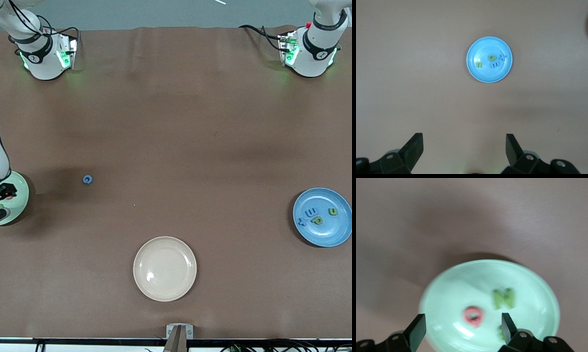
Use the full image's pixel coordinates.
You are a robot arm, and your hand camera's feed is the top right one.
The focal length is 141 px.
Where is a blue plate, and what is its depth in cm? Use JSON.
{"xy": [489, 74], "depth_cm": 63.3}
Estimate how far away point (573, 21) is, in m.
0.594
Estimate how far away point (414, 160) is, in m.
0.128
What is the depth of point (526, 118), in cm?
65.8
